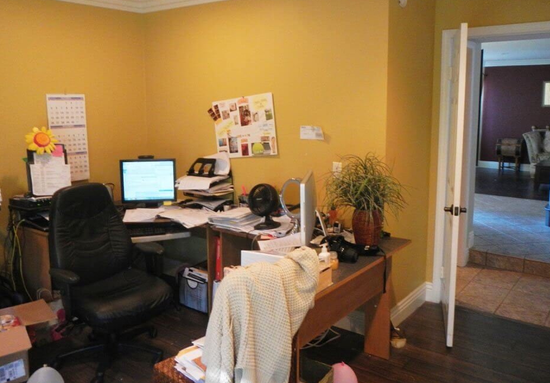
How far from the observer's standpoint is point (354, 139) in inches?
125

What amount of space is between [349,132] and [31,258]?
7.79 feet

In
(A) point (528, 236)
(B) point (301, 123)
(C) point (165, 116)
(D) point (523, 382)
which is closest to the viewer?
(D) point (523, 382)

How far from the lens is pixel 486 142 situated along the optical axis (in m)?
11.7

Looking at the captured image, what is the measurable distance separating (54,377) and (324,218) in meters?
1.76

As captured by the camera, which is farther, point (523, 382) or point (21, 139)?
point (21, 139)

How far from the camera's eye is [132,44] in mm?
4183

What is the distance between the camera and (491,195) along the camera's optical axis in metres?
7.69

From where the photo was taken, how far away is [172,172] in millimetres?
3810

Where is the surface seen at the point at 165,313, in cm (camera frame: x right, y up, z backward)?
(-81, -91, -371)

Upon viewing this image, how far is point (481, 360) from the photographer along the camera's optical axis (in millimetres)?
2977

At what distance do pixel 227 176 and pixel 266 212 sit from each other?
74cm

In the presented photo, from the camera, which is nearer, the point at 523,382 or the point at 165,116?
the point at 523,382

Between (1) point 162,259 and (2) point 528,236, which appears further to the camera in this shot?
(2) point 528,236

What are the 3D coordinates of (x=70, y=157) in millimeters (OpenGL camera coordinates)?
(-1593, 268, -3861)

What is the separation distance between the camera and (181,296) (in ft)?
12.5

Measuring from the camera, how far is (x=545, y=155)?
30.5ft

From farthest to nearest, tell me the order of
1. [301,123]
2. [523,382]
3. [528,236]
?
1. [528,236]
2. [301,123]
3. [523,382]

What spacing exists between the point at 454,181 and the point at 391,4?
1.15 m

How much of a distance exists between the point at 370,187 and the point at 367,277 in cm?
51

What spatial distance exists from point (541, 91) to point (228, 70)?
950 cm

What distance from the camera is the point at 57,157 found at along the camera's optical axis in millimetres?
3507

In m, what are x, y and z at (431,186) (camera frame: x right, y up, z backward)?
(1.20, 0.04, -3.75)
